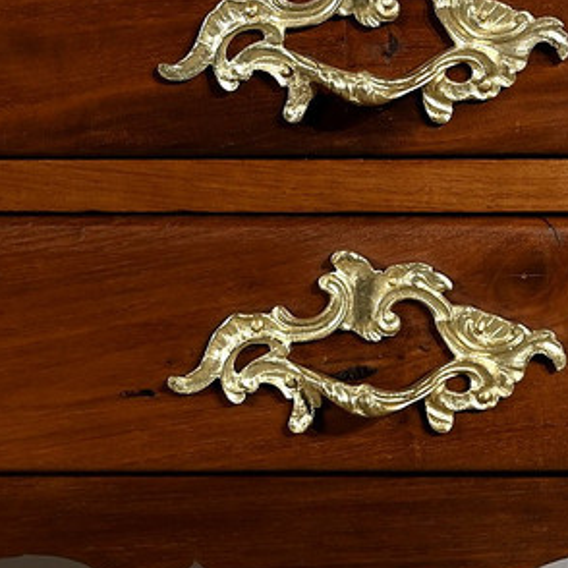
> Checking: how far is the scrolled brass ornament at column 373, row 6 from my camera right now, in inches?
30.8 in
